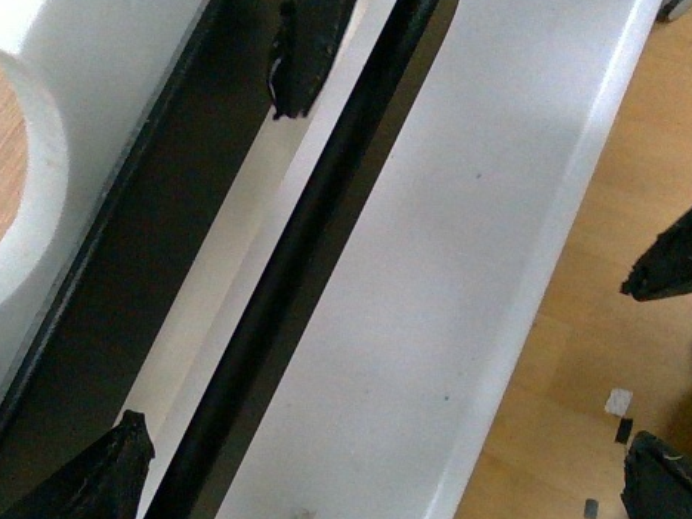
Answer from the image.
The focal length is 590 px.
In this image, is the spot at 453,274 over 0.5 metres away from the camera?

nope

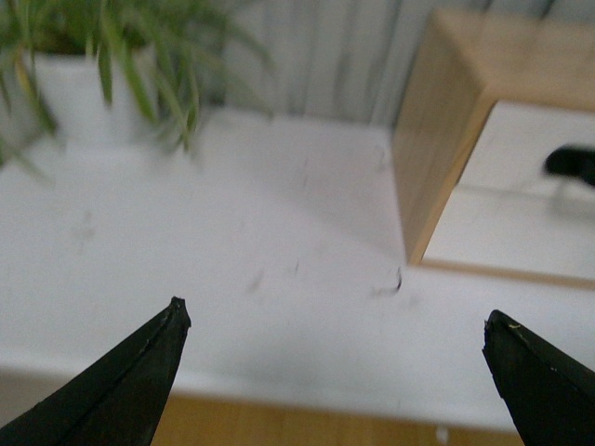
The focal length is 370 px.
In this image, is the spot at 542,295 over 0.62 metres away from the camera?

nope

